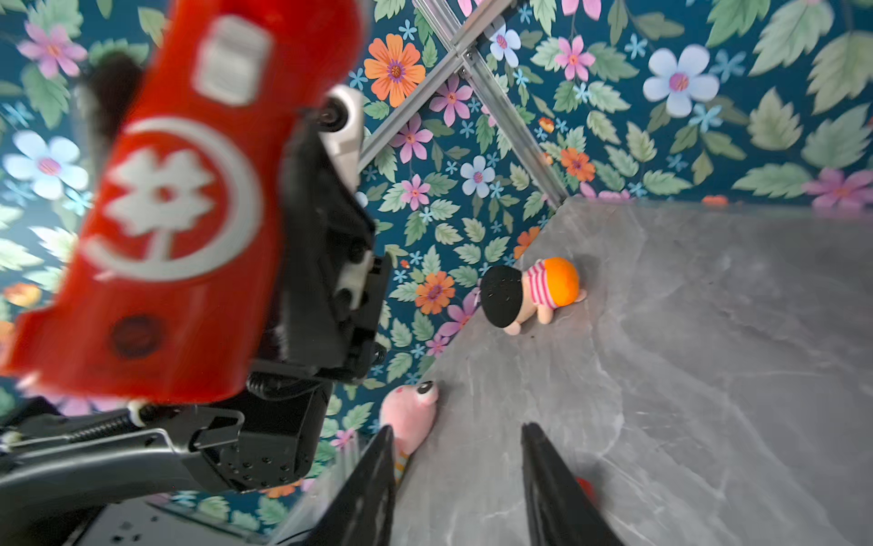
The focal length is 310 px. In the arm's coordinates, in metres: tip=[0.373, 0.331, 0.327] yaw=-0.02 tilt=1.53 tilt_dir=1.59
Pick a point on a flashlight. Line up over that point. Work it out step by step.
Flashlight: pixel (180, 212)
Where the gripper would land: (452, 440)
Gap right in the picture ≈ -0.001 m
Gap up in the picture ≈ 0.003 m
Picture right, in the arm's axes = (cos(yaw), sin(yaw)) = (cos(-0.02), sin(-0.02)) = (1.000, -0.020)
Picture up, in the arm's axes = (-sin(yaw), cos(yaw)) = (0.020, 1.000)
Move = gap right * picture right + gap up * picture up = -0.001 * (1.000, -0.020) + 0.003 * (0.020, 1.000) = (-0.001, 0.003) m
Goal = tip + move = (0.373, 0.331) + (-0.001, 0.003) = (0.372, 0.334) m
Length of the move = sqrt((-0.001)^2 + 0.003^2) = 0.003 m
Lined up before moving (within 0.02 m)? 0.003 < 0.02, so yes
